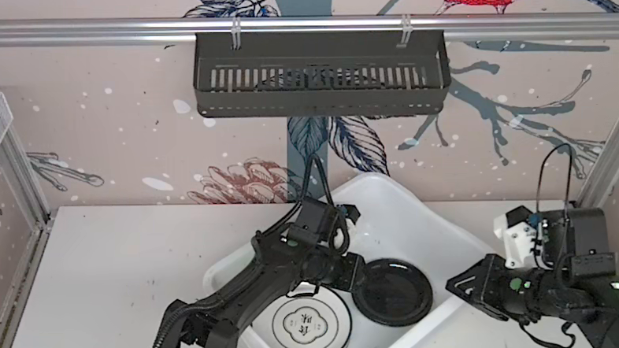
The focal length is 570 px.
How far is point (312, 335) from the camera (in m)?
1.003
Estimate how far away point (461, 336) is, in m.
1.031
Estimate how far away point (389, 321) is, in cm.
103.5
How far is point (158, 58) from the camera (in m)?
1.018
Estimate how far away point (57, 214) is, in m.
1.247
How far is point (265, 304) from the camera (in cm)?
76.8
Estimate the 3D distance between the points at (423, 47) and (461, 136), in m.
0.255
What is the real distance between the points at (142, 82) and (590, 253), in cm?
80.1
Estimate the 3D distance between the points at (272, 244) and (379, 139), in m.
0.439
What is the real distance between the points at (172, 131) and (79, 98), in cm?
17.9
